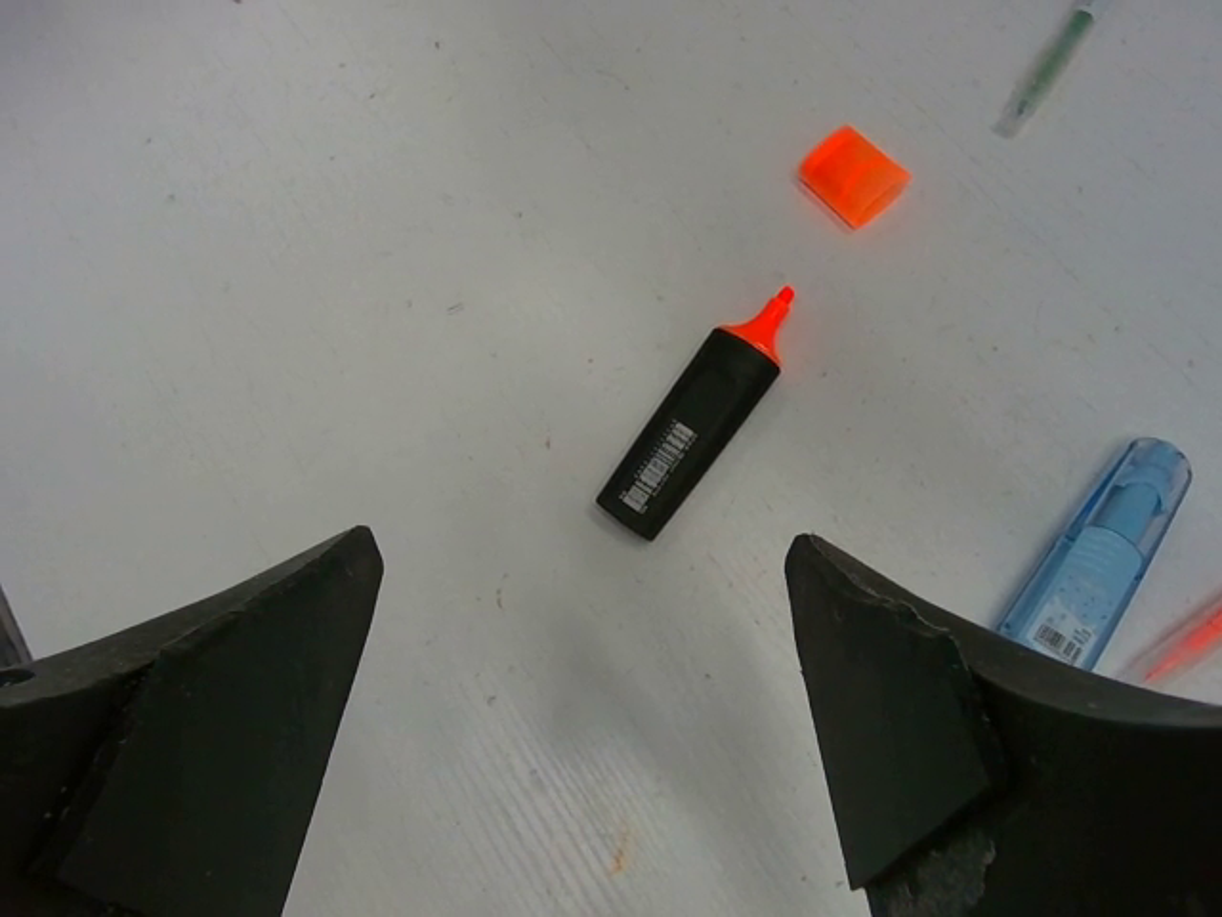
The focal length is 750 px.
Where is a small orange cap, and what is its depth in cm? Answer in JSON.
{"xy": [846, 170], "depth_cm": 26.7}
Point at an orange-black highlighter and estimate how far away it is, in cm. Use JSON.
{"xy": [732, 371], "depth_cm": 25.0}
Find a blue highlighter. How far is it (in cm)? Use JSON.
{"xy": [1066, 612], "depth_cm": 22.0}
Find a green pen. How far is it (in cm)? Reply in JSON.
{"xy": [1051, 65], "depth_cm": 27.8}
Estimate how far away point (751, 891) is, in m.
0.225
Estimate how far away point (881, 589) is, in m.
0.112
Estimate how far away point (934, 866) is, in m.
0.085
